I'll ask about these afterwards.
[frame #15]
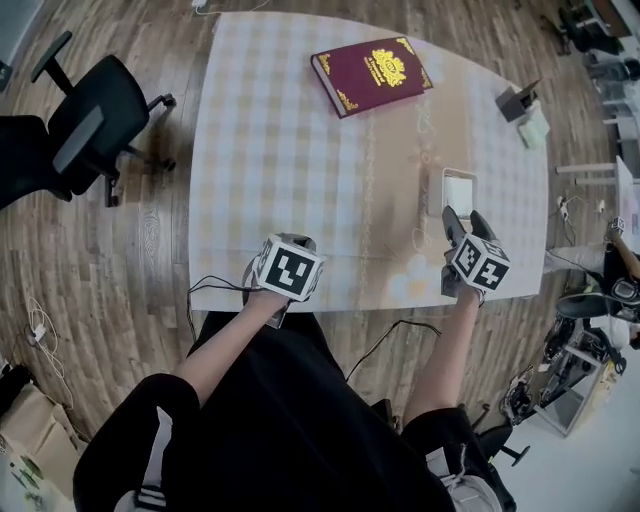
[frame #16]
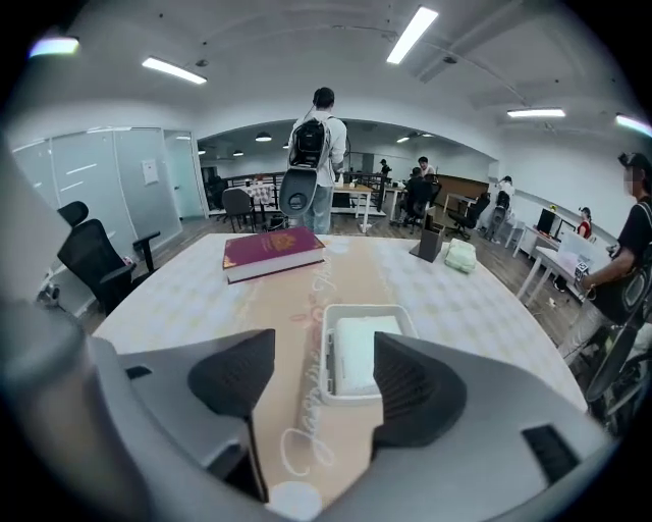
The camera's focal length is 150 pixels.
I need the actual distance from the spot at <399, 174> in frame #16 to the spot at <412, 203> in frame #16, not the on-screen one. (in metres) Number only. 2.87
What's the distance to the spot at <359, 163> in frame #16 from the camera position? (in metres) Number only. 4.58
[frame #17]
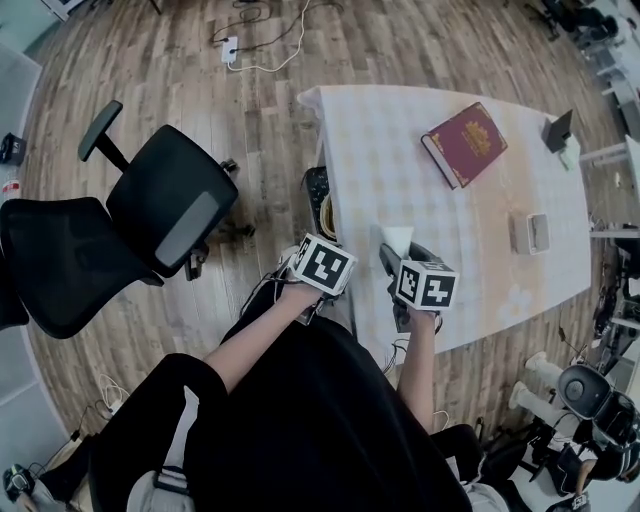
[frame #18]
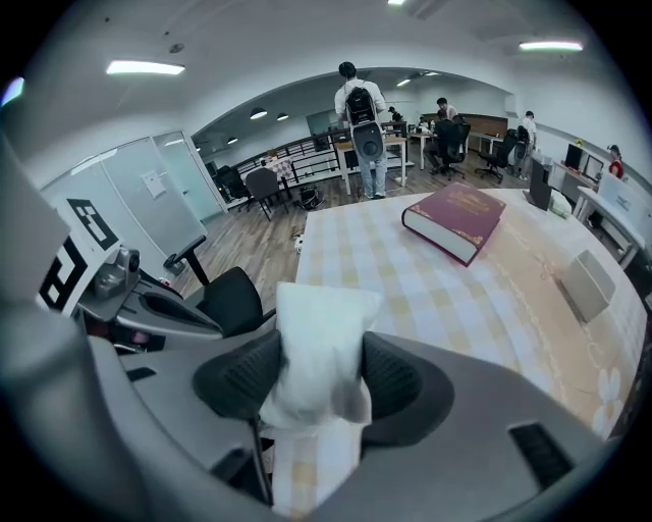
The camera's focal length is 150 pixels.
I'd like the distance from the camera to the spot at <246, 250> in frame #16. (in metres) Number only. 0.39
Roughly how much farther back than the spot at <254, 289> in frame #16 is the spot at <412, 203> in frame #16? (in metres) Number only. 2.36
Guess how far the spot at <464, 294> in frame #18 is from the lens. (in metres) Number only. 0.20
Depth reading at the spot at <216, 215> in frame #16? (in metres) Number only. 3.64
